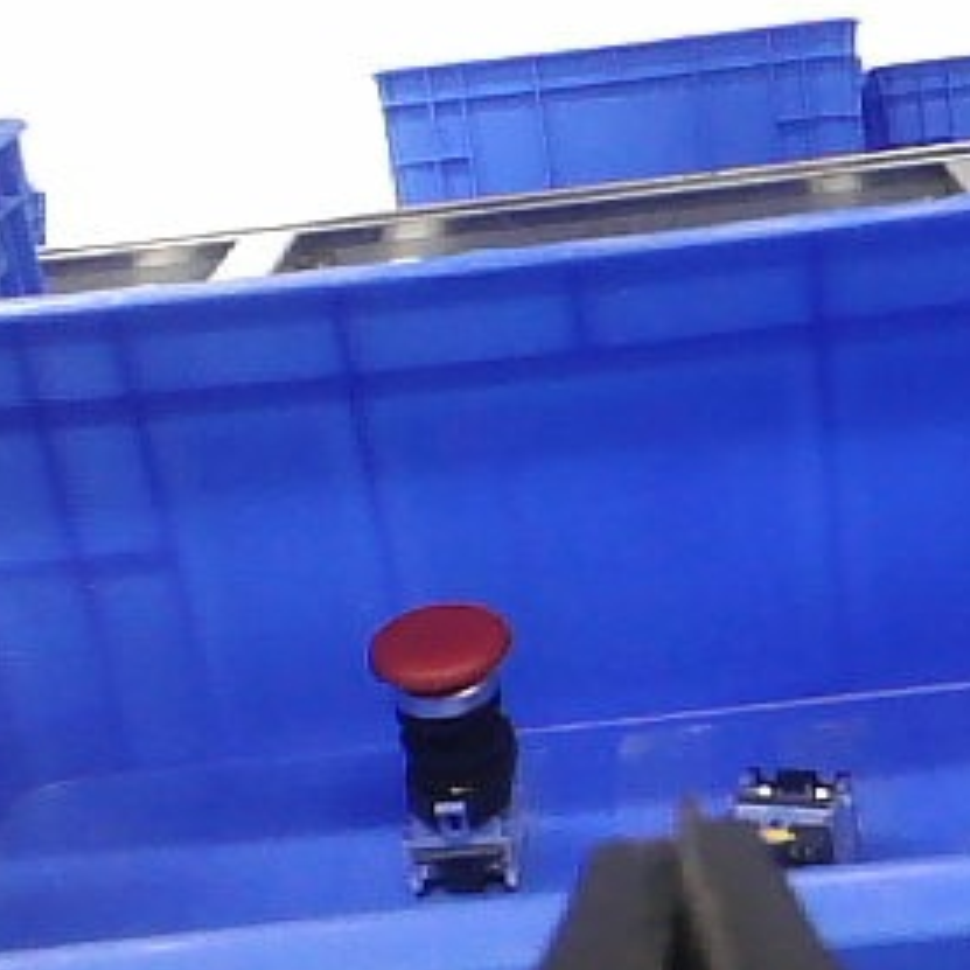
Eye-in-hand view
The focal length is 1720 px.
In the photo, is the red button at <442, 653> right or left of the small grey block at <789, 810>? Format: JSON
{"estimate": "left"}
Based on the image, is the red button at <442, 653> less than 9.3 cm across? Format: JSON
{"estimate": true}
Tell me if the small grey block at <789, 810> is up or down from the red button at <442, 653> in this photo. Format: JSON
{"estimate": "down"}
